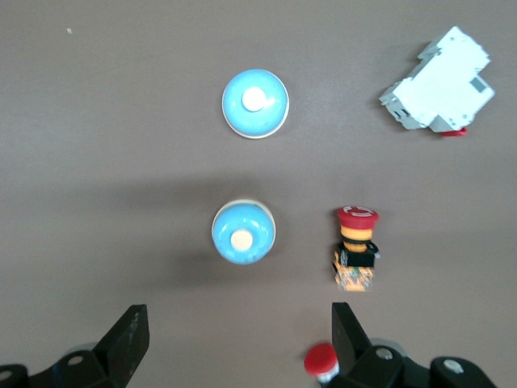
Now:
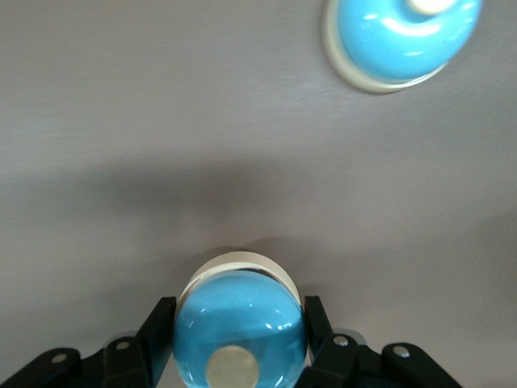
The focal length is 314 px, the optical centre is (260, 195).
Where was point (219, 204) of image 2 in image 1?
[159, 187]
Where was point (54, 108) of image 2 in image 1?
[79, 126]
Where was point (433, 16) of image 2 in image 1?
[258, 110]
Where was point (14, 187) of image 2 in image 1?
[52, 165]
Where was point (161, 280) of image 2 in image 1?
[123, 225]
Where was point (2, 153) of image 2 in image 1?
[49, 146]
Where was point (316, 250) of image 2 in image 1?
[209, 219]
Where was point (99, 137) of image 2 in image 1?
[100, 144]
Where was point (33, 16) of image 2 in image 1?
[76, 80]
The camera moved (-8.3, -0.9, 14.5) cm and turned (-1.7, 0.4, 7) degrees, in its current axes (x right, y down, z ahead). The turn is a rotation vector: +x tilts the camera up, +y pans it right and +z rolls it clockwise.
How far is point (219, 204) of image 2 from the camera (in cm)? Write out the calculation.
Same point in image 1: (159, 187)
Lens distortion: small
Corrected for the turn = (159, 187) rotated by (1.7, -0.4, -7) degrees = (156, 190)
Disparity in x = 156 - 219 = -63 px
Pixels from centre = 156 - 260 = -104 px
Depth = (focal length * move right - pixels from centre * move ahead) / disparity = (314 * (-8.3) - (-104) * 14.5) / (-63) = (-2606.2 - (-1508)) / (-63) = -1098.2 / (-63) = 17.4 cm
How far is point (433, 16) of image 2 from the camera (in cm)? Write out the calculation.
Same point in image 1: (258, 110)
Lens distortion: small
Corrected for the turn = (258, 110) rotated by (1.7, -0.4, -7) degrees = (245, 101)
Disparity in x = 245 - 433 = -188 px
Pixels from centre = 245 - 260 = -15 px
Depth = (focal length * move right - pixels from centre * move ahead) / disparity = (314 * (-8.3) - (-15) * 14.5) / (-188) = (-2606.2 - (-217.5)) / (-188) = -2388.7 / (-188) = 12.7 cm
